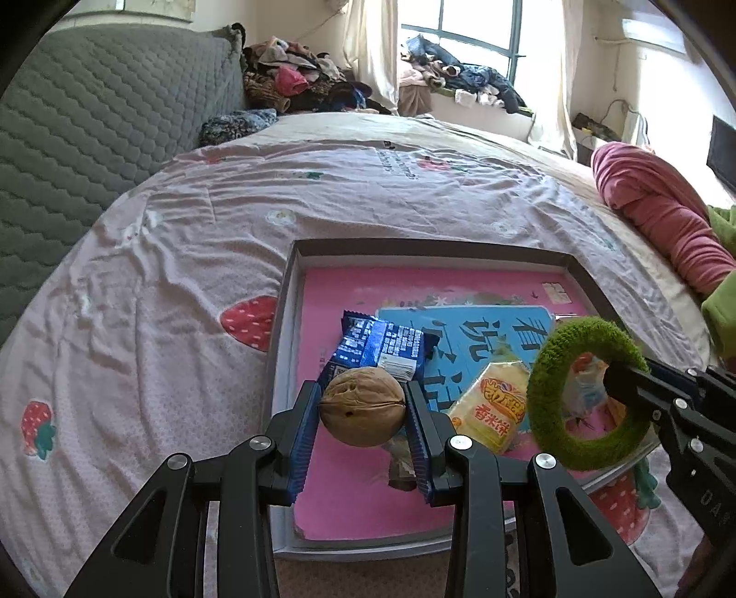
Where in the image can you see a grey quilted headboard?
[92,115]

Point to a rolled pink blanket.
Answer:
[658,212]

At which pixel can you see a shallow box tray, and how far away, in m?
(427, 245), 0.249 m

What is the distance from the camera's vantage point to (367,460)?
0.145 metres

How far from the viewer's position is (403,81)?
5.562 ft

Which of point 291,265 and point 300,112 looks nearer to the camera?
point 291,265

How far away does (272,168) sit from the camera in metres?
0.422

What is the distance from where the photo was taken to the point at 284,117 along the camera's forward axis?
105.7 centimetres

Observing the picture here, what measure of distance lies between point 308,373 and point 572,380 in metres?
0.176

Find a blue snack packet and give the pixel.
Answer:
(381, 345)

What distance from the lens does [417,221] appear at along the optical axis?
31.4 cm

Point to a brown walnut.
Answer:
(363, 409)

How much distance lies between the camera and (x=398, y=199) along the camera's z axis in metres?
0.344

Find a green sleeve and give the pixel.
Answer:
[722,313]

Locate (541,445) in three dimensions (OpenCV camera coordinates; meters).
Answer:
(0.080, 0.058, 0.099)

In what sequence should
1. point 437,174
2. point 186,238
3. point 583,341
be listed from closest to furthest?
1. point 583,341
2. point 186,238
3. point 437,174

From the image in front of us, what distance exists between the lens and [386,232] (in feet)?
0.946

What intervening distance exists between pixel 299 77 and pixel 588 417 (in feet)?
5.398

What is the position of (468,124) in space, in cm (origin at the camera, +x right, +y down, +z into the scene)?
(96.2, -174.5, 203.8)

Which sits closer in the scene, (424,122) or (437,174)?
(437,174)

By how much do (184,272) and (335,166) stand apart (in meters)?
0.309

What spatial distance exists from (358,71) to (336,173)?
1987 millimetres

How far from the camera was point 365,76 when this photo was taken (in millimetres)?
1561
